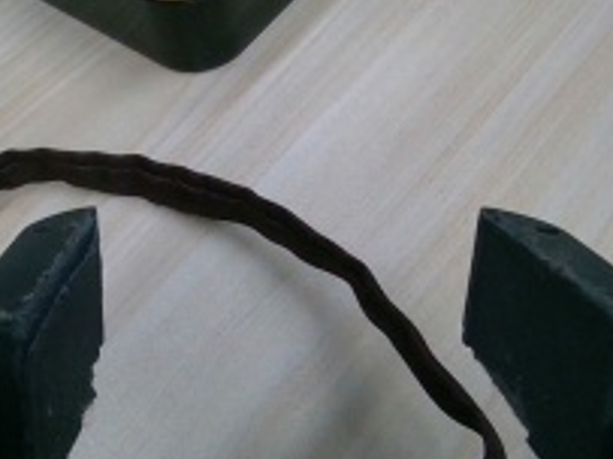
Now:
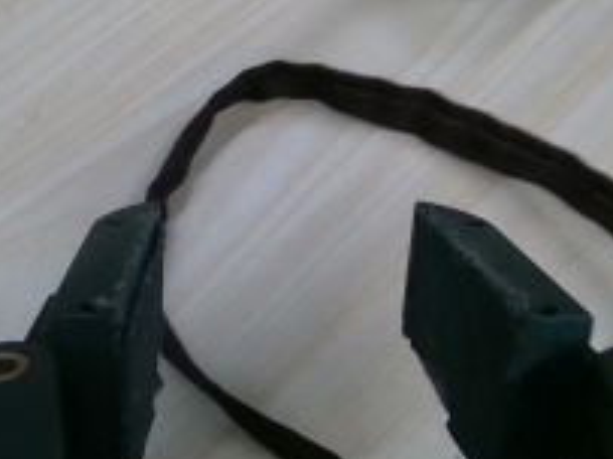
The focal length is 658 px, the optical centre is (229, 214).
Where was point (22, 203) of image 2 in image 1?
out of view
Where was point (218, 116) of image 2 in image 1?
out of view
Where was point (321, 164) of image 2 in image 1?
hidden
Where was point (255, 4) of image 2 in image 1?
[15, 109]
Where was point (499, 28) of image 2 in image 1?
[220, 97]
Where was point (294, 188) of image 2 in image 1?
hidden
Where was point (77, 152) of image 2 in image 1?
out of view
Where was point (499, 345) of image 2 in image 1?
on the gripper
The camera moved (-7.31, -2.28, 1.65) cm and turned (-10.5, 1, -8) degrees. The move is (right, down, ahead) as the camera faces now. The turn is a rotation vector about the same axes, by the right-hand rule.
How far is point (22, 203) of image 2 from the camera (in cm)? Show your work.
Match in image 1: out of view, so can't triangulate
Depth by eye: about 16.8 cm
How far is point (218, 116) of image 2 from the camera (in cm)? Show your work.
Match in image 1: out of view, so can't triangulate
Depth by eye: about 17.4 cm
